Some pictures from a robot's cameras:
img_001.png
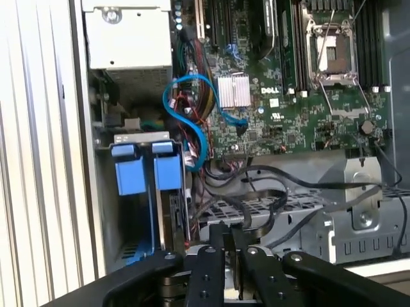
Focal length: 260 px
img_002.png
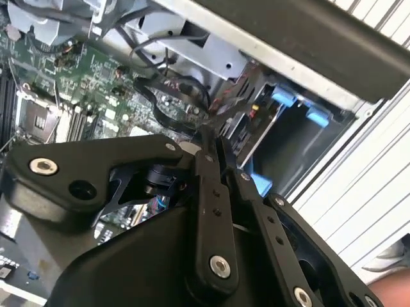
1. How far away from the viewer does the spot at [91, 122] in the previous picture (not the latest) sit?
approximately 193 mm
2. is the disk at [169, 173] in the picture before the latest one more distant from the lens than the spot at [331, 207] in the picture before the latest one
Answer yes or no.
no
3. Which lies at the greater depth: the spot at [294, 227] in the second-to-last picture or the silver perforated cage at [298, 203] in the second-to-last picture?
the silver perforated cage at [298, 203] in the second-to-last picture
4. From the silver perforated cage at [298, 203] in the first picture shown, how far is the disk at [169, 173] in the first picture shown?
approximately 191 mm
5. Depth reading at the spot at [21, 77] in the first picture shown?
approximately 328 mm
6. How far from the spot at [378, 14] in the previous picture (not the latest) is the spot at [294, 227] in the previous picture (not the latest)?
approximately 352 mm
